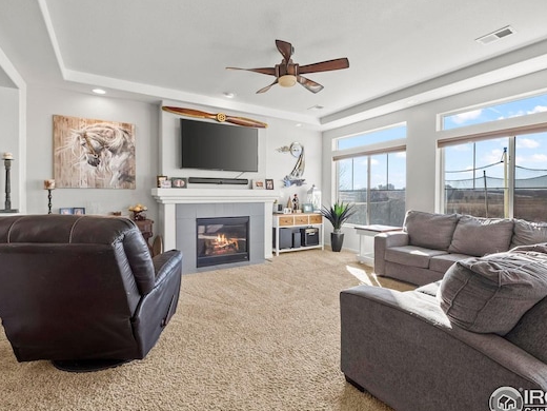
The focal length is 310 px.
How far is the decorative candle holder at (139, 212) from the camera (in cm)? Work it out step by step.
Opposite edges: (128, 210), (147, 210)
True span ≈ 27.7 cm
Span in the image = 147 - 128 = 19 px
Distance from the camera = focal length · true span / span in the image = 310 · 27.7 / 19 = 451.9 cm
